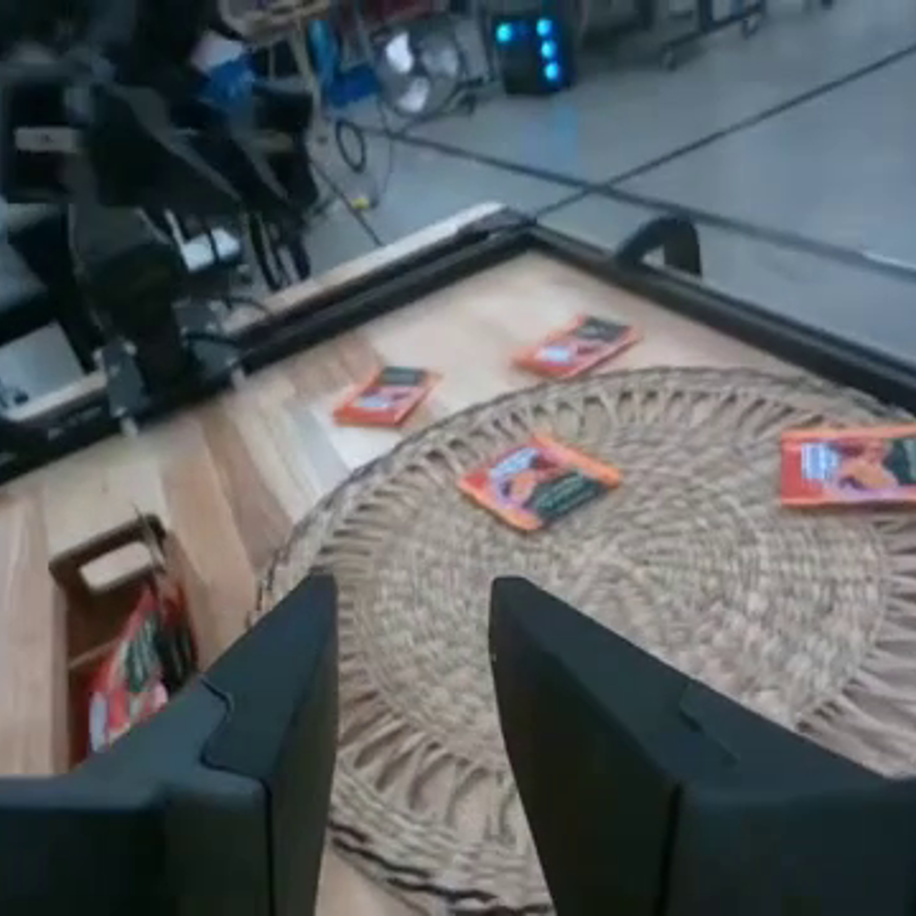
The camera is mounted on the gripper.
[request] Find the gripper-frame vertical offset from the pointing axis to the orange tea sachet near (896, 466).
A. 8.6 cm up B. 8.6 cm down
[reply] B
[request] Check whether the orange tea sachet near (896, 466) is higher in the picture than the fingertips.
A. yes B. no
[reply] A
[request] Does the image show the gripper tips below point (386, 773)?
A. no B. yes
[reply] A
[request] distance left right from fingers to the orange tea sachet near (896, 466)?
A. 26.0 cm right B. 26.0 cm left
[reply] A
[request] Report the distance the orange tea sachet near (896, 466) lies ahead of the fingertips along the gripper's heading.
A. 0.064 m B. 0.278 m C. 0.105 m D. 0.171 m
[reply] B
